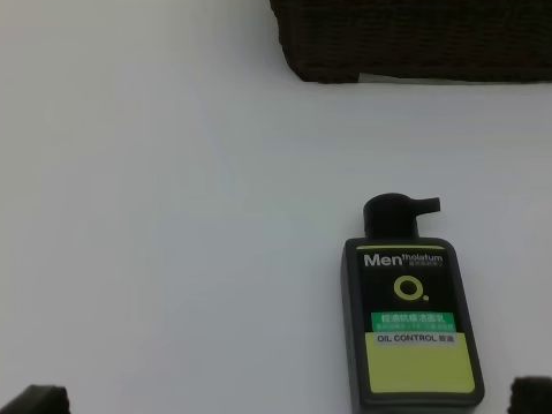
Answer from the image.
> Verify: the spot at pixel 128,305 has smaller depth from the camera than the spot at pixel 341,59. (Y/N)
Y
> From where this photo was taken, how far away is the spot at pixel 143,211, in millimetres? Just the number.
463
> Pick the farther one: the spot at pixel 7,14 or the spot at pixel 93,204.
spot at pixel 7,14
